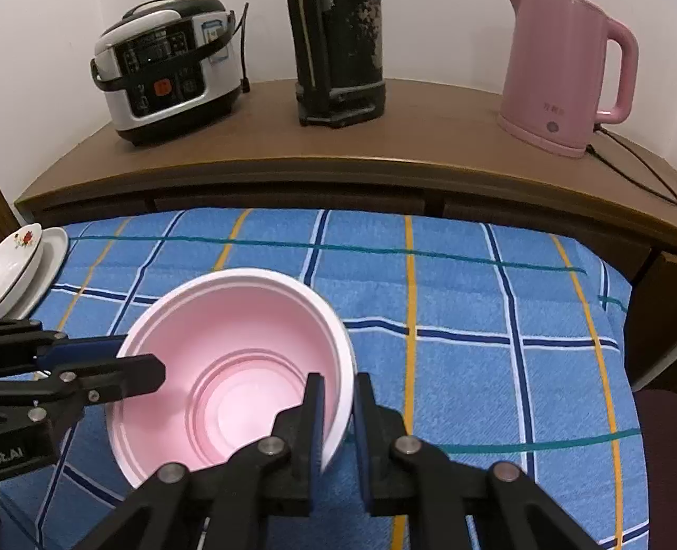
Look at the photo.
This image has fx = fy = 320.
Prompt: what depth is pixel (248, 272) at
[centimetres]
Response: Pixel (248, 272) sits about 15.1 centimetres away.

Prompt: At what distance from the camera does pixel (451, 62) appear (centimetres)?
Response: The camera is 50.4 centimetres from pixel (451, 62).

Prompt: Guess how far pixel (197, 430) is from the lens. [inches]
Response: Approximately 5.8 inches.

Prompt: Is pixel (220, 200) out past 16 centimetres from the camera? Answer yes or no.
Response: Yes

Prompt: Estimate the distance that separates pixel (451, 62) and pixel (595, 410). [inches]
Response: Just about 24.5 inches.

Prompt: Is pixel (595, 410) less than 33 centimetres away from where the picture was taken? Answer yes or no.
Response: Yes

